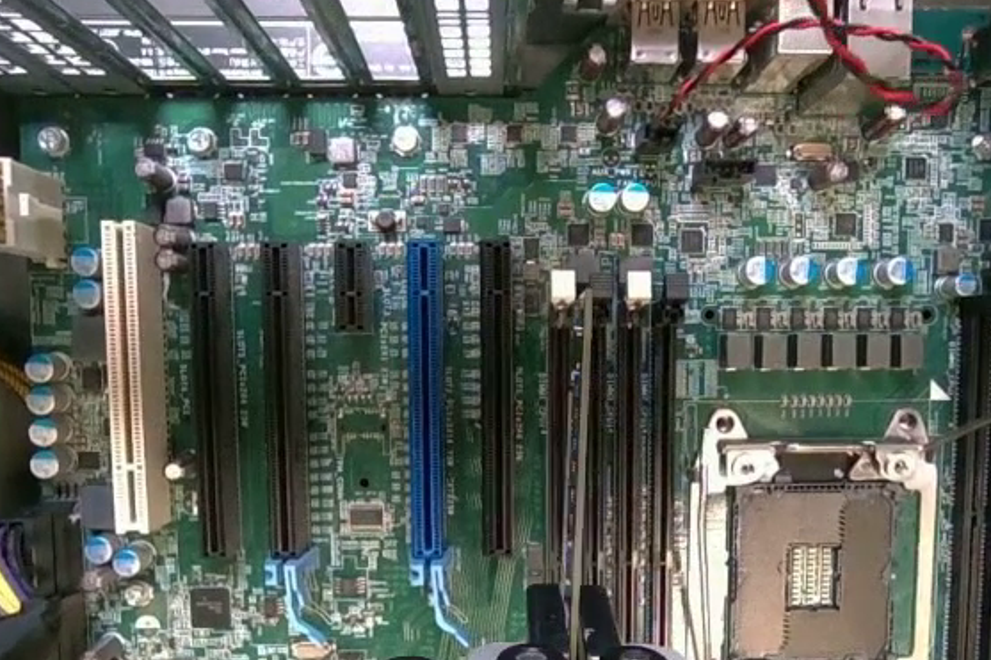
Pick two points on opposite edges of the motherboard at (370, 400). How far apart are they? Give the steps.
Physical size ~ 27.1 cm
Endpoints: (37, 421), (958, 364)
Apparent size = sqrt((958 - 37)**2 + (421 - 364)**2) = 923 px
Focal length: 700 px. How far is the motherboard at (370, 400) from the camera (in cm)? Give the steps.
Distance from the camera = focal length * physical size / apparent size = 700 * 27.1 / 923 = 20.6 cm
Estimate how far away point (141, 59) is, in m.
0.178
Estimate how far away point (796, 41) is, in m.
0.175
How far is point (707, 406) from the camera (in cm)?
21.0
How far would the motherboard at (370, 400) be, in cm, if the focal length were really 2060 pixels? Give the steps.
Distance from the camera = focal length * physical size / apparent size = 2060 * 27.1 / 923 = 60.5 cm
